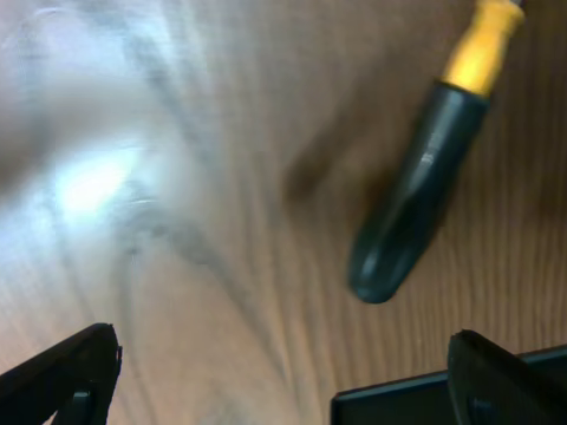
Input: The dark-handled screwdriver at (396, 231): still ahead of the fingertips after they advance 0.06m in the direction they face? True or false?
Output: False.
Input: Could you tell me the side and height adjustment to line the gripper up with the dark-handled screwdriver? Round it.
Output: Shift 0.04m to the right and 0.01m up.
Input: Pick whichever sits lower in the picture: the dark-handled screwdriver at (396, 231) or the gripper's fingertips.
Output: In the picture, the gripper's fingertips appear lower than the dark-handled screwdriver at (396, 231).
